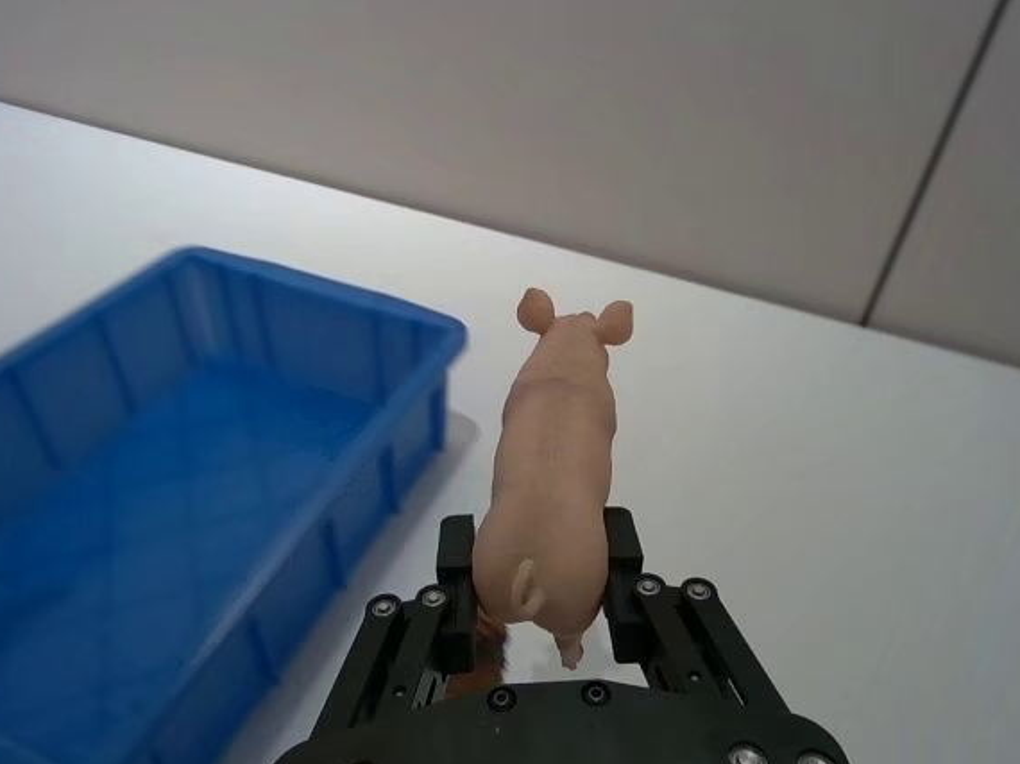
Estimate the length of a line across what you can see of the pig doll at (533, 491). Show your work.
Real span ≈ 2.8 cm
Opposite edges: (491, 487), (607, 499)
Span in the image = √((607 − 491)² + (499 − 487)²) = 117 px
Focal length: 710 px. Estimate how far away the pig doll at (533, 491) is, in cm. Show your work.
Distance from the camera = focal length × real span ÷ span in the image = 710 × 2.8 ÷ 117 = 17.0 cm
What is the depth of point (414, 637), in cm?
13.9
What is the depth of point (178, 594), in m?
0.300
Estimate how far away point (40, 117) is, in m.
0.704
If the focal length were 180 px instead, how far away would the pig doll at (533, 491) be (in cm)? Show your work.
Distance from the camera = focal length × real span ÷ span in the image = 180 × 2.8 ÷ 117 = 4.3 cm
